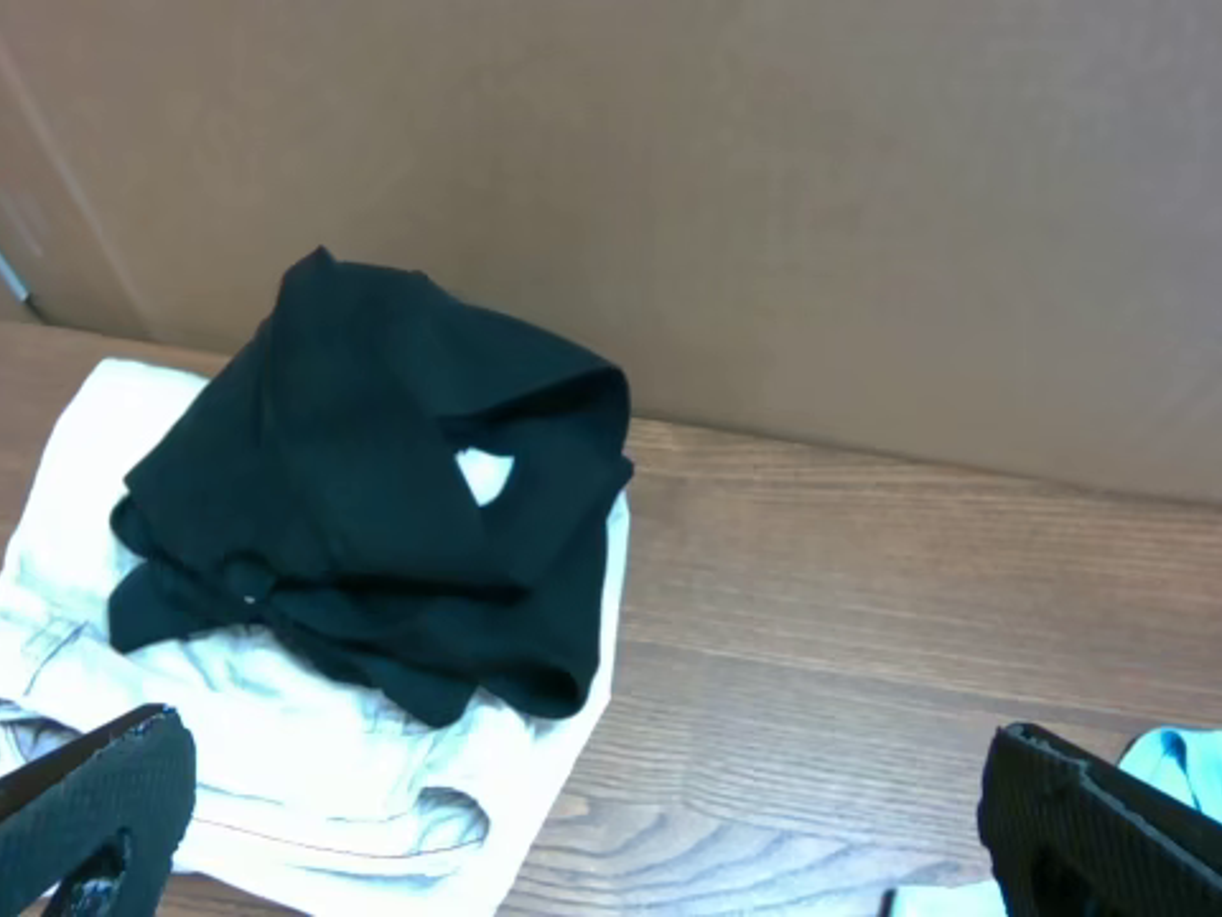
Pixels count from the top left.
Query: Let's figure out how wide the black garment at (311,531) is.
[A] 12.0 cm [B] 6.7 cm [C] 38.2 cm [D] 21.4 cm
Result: [D] 21.4 cm
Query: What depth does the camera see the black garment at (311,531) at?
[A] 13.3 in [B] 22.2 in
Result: [A] 13.3 in
